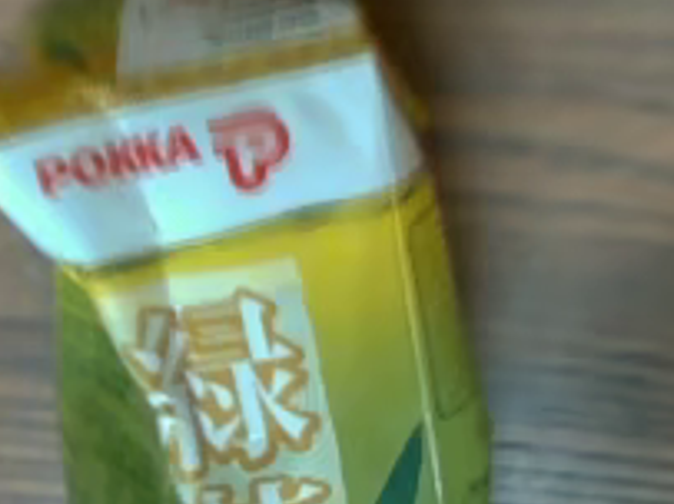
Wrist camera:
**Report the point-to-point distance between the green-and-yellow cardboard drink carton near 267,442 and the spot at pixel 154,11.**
about 56 millimetres

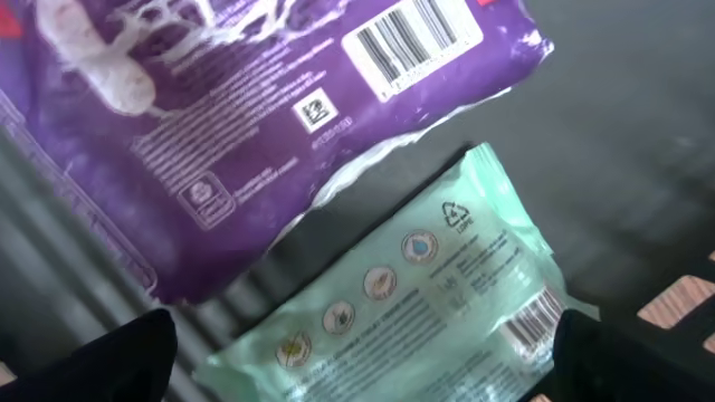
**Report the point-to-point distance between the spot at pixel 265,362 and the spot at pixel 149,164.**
about 85 millimetres

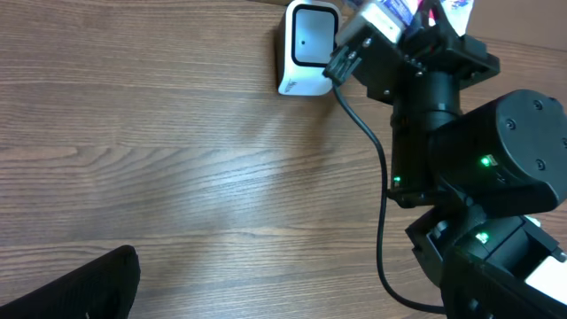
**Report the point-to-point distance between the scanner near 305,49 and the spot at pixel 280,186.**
about 210 millimetres

